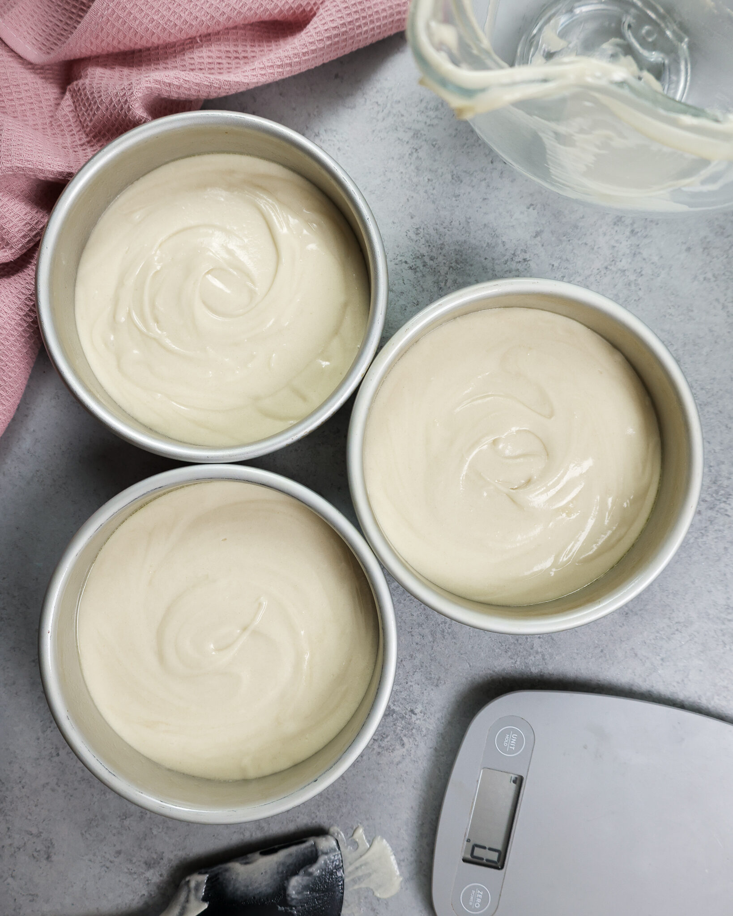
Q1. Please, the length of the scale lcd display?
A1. 48 mm

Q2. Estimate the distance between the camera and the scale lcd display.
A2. 503 mm

